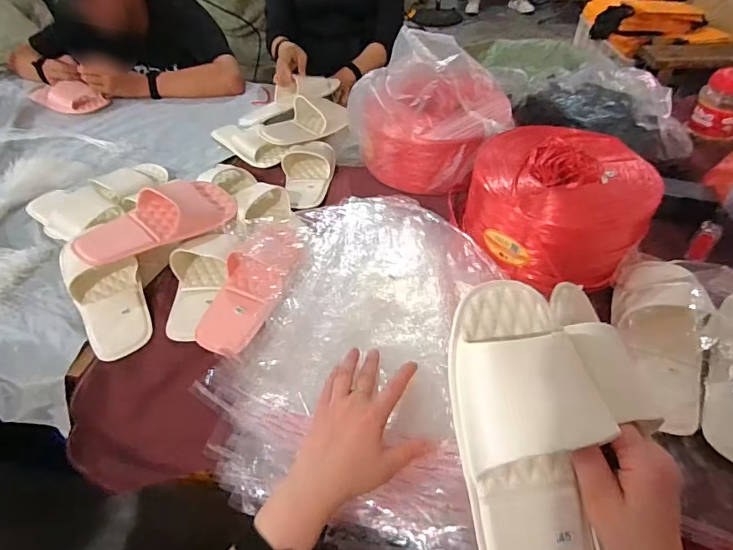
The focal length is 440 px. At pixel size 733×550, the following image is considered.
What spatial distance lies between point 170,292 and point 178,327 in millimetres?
84

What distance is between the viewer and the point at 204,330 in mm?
609

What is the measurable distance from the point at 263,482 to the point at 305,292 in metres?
0.233

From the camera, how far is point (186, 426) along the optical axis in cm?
57.4

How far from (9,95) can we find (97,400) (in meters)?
1.146

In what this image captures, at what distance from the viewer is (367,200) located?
0.700 metres

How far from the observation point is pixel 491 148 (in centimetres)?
70.9

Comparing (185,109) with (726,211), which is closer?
(726,211)

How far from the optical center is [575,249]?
0.638m

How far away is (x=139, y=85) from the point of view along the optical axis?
1333 mm

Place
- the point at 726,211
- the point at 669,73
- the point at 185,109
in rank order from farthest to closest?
1. the point at 669,73
2. the point at 185,109
3. the point at 726,211

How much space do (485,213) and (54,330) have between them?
0.662 metres

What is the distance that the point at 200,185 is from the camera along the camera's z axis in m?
0.752

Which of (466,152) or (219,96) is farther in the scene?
(219,96)

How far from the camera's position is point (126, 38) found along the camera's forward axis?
1307mm

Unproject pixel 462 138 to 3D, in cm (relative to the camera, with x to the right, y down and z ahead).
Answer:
(16.7, -23.7, 75.5)

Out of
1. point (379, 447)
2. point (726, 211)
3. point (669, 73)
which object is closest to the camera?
point (379, 447)

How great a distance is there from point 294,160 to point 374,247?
1.386 feet

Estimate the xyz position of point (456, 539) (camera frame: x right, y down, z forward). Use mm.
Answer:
(85, 247, 407)

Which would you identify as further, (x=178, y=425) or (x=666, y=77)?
(x=666, y=77)

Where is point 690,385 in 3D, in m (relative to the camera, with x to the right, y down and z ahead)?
(0.386, 0.132, 0.519)

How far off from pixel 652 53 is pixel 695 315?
1.974m

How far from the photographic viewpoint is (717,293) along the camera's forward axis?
1.954ft
